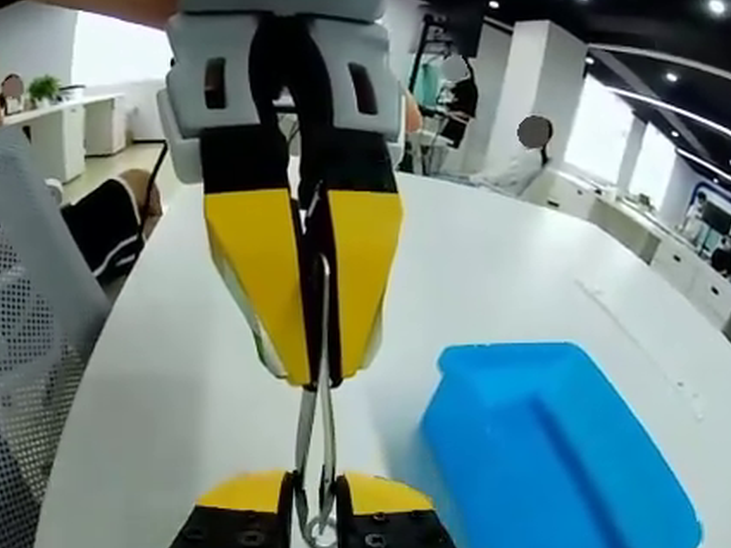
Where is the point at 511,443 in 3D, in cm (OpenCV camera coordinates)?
(9.4, 10.2, 19.6)

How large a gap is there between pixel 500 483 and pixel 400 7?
4612 mm

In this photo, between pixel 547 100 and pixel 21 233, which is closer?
pixel 21 233

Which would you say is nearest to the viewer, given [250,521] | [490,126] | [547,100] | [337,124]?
[250,521]

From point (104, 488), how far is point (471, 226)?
57.2 cm

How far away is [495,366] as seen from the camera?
0.652 ft

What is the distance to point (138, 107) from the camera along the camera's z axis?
135.09 inches

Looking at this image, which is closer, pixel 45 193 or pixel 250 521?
pixel 250 521

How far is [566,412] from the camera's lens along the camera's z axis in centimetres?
21.1

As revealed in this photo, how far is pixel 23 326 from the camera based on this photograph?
0.149 meters

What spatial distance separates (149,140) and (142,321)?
4.606 metres

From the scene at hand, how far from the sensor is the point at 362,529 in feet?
0.228

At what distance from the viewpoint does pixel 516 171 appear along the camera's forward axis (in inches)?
77.58

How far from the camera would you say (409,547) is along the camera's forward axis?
0.062m

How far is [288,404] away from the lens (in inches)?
7.47

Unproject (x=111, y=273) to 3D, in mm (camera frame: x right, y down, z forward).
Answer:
(-555, -15, 663)

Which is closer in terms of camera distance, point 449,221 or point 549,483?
point 549,483

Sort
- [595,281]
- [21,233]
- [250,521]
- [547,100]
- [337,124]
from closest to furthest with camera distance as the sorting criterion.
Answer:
1. [250,521]
2. [337,124]
3. [21,233]
4. [595,281]
5. [547,100]

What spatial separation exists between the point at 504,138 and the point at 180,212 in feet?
14.507

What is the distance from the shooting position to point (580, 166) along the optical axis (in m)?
4.363

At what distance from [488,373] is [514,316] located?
16.5 cm

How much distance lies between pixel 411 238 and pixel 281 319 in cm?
38.5

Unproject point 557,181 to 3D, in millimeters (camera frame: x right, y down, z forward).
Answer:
(1982, -972, 3292)
